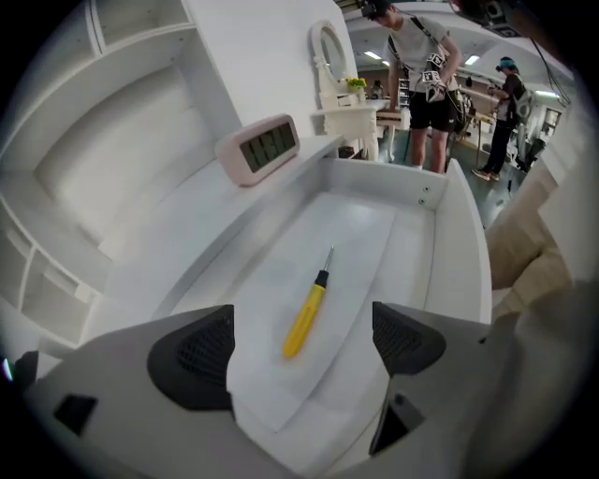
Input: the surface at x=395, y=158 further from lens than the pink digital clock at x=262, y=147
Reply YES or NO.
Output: YES
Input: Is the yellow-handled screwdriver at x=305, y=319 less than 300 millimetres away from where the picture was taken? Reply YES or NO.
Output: YES
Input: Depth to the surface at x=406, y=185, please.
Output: around 238 millimetres
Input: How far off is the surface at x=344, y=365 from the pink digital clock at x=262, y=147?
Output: around 301 millimetres
